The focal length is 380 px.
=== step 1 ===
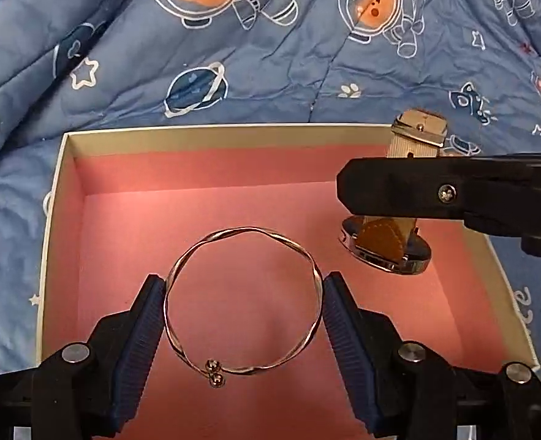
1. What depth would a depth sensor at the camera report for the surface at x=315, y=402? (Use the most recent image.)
Looks like 15.8 cm.
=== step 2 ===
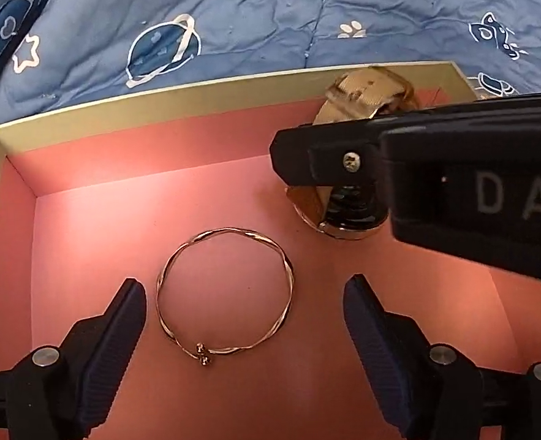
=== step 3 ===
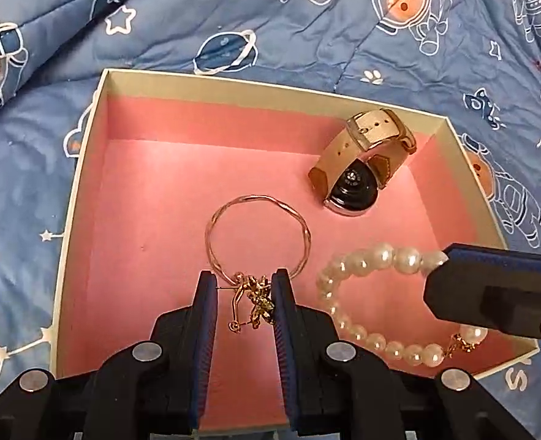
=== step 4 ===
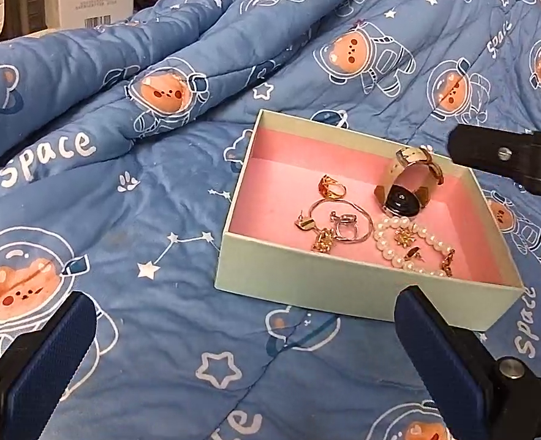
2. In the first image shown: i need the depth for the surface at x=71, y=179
It's about 16.0 cm away.
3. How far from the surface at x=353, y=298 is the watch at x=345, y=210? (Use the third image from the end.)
Close to 4.4 cm.
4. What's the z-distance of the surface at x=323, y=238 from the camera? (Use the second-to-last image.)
19.6 cm from the camera.
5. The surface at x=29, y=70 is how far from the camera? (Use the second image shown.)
Looks like 15.6 cm.
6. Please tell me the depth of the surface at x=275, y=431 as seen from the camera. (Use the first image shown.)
Close to 14.7 cm.
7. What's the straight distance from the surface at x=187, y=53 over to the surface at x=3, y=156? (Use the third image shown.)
That's roughly 13.8 cm.
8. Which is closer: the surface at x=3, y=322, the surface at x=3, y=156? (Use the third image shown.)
The surface at x=3, y=322 is the nearer one.
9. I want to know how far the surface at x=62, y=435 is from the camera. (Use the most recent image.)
13.2 cm, roughly.
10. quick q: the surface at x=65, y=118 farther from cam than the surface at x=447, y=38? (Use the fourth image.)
Nope
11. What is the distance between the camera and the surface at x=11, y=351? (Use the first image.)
The camera is 13.4 cm from the surface at x=11, y=351.
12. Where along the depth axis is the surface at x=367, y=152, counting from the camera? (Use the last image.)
Approximately 31.6 cm.
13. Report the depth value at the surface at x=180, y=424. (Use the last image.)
15.7 cm or so.
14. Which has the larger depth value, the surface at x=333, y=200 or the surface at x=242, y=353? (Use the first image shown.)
My answer is the surface at x=333, y=200.
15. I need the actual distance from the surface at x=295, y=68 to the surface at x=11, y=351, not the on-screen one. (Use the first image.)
Somewhere around 26.2 cm.
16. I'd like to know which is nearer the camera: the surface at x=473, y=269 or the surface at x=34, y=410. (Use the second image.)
The surface at x=34, y=410.
